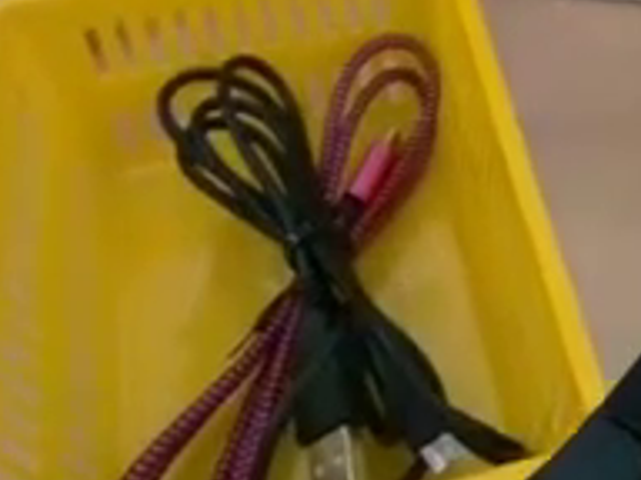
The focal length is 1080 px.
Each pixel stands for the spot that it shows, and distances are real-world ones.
range the spot at pixel column 128, row 125 to the spot at pixel column 248, row 291 = 56 millimetres
distance the spot at pixel column 168, row 15 to the spot at pixel column 285, row 391 = 101 millimetres
3D distance between the spot at pixel column 55, row 391 and the spot at pixel column 252, row 341 = 41 millimetres
